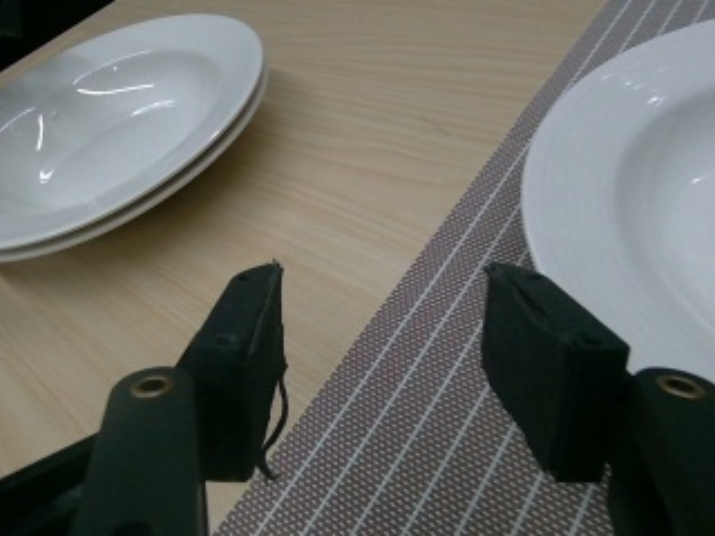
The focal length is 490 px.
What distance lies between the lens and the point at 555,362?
7.3 centimetres

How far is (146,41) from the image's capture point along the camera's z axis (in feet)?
1.052

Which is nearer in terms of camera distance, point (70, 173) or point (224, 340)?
point (224, 340)

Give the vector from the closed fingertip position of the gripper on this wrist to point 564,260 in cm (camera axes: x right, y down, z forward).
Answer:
(5.9, -1.1, 3.8)

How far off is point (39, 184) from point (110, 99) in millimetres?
76

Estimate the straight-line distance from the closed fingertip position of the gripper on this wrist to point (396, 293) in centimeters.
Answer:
8.7

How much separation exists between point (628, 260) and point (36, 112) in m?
0.347

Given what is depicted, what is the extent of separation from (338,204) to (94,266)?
132 millimetres

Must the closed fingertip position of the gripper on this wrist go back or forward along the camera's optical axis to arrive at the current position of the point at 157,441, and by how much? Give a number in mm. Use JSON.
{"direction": "back", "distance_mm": 53}

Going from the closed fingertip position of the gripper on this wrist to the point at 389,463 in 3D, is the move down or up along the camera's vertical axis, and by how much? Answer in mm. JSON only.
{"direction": "down", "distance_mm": 55}

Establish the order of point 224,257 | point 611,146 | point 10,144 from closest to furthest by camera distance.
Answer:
point 611,146
point 224,257
point 10,144

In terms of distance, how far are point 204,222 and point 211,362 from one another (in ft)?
0.632

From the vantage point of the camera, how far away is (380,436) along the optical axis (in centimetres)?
16.3

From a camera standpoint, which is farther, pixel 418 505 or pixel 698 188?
pixel 698 188

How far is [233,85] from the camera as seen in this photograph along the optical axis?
10.15 inches

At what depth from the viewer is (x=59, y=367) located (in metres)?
0.212

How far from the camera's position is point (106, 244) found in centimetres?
25.8

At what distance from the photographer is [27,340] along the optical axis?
0.225 meters

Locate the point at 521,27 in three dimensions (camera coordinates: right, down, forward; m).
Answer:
(0.102, -0.150, 0.305)

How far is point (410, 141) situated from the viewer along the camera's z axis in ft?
0.847

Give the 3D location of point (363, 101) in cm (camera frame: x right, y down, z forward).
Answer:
(0.3, -10.0, 29.2)

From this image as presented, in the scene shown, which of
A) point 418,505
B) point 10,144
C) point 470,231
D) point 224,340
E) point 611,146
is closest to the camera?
point 224,340

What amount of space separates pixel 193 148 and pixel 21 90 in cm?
18.3

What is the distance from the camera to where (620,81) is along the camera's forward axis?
0.197 m

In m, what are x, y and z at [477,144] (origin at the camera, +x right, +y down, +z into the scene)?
(0.060, -0.062, 0.246)

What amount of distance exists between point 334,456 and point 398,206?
0.118 metres

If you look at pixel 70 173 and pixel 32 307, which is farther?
pixel 70 173
